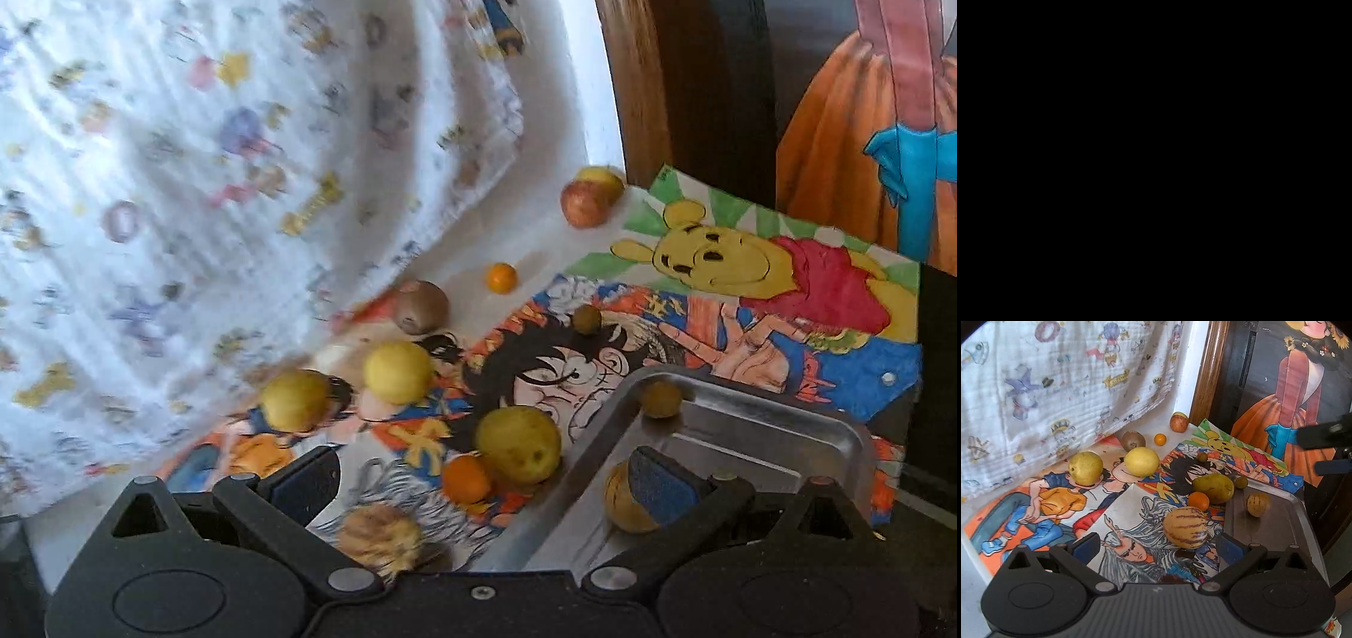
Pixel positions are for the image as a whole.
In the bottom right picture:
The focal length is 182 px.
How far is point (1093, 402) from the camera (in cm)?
26.6
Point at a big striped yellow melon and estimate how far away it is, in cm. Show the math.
Pixel: (1184, 526)
Opposite edges: (1181, 506), (1189, 549)
Apparent span = √((1189 - 1181)² + (549 - 506)²) = 44 px
Actual span ≈ 4.9 cm
Distance from the camera = focal length · actual span / apparent span = 182 · 4.9 / 44 = 20.3 cm
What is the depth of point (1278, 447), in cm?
74.1
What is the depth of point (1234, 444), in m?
0.60
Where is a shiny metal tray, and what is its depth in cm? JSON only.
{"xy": [1286, 528], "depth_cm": 27.3}
